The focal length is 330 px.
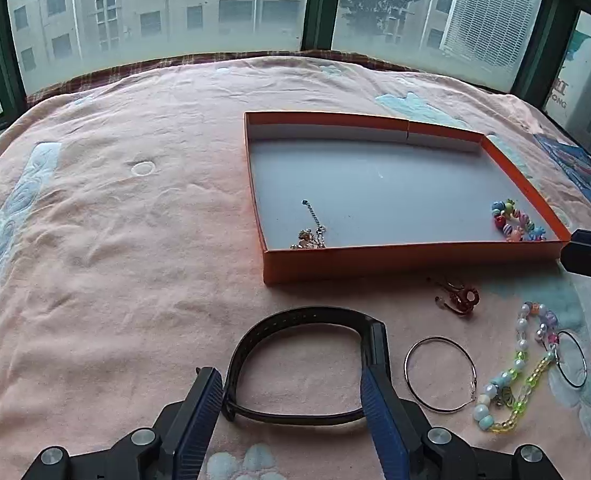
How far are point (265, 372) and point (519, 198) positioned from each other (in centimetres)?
33.4

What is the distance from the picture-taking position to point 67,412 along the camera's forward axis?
0.420 feet

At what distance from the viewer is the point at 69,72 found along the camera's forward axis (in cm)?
46.0

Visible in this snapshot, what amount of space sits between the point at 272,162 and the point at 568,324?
0.303 m

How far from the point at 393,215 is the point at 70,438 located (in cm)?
27.4

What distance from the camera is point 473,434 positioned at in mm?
140

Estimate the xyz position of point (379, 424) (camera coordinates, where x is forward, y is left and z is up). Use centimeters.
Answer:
(8.4, -2.5, -5.4)

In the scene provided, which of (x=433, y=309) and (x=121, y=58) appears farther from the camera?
(x=121, y=58)

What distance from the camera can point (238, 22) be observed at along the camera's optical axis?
0.508 m

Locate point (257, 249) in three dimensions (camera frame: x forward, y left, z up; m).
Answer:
(0.221, 0.026, -0.006)

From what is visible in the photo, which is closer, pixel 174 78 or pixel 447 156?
pixel 447 156

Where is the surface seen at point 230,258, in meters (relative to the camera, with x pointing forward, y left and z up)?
(0.214, 0.043, -0.012)

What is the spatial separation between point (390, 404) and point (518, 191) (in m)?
0.340

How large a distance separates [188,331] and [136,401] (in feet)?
0.163

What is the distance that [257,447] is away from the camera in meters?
0.134

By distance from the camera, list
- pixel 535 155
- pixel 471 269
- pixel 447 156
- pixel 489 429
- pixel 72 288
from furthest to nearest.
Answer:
pixel 535 155 → pixel 447 156 → pixel 471 269 → pixel 72 288 → pixel 489 429

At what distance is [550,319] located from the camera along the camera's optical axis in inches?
7.63

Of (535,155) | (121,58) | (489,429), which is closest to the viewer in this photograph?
(489,429)

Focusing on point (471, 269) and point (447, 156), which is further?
point (447, 156)

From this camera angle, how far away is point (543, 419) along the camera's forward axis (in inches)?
5.67

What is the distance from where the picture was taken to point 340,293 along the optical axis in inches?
7.98

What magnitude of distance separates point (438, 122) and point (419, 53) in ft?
1.027

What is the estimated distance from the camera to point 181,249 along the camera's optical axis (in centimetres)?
21.5
